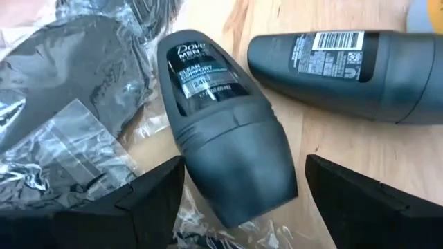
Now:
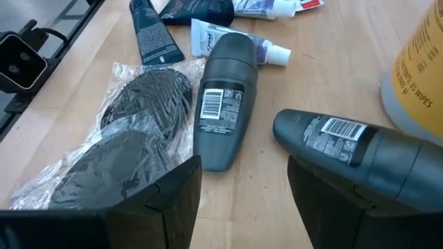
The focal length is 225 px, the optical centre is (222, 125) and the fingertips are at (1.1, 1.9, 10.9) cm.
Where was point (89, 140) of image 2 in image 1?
[39, 19]
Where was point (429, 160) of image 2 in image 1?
out of view
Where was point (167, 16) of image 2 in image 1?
out of view
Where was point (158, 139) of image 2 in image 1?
[135, 31]
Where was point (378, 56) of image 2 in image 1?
out of view
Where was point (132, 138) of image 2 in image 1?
[99, 25]
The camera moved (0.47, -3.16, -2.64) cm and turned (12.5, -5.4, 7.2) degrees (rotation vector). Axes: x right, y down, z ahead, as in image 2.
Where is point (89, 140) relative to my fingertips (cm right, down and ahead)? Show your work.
Match in image 1: (39, 19)
Lens distortion: small
Corrected for the turn = (39, 19) rotated by (-12.5, 5.4, -7.2) degrees = (74, 98)
Parallax in y = 98 - 140 = -42 px
Pixels from centre = 98 - 125 = -27 px
Depth = (focal length * move down - pixels from centre * move ahead) / parallax = (225 * (-3.16) - (-27) * (-2.64)) / (-42) = (-711 - 71.28) / (-42) = -782.28 / (-42) = 18.6 cm
Right of the camera = (x - centre x) * depth / focal length = (89 - 222) * 18.6 / 225 = -11.0 cm
Down from the camera = (y - centre y) * depth / focal length = (140 - 125) * 18.6 / 225 = 1.2 cm
From the fingertips = (right, down, depth) - fingertips = (-11.0, 1.2, 18.6) - (1.1, 1.9, 10.9) = (-12.1, -0.7, 7.7) cm
Between the fingers? no
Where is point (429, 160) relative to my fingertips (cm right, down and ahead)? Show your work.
Match in image 1: out of view, so can't triangulate
Depth ≈ 11.4 cm
Right of the camera = (x - centre x) * depth / focal length = (429 - 222) * 11.4 / 225 = 10.5 cm
Down from the camera = (y - centre y) * depth / focal length = (160 - 125) * 11.4 / 225 = 1.8 cm
From the fingertips = (right, down, depth) - fingertips = (10.5, 1.8, 11.4) - (1.1, 1.9, 10.9) = (9.4, -0.1, 0.5) cm
Between the fingers? no
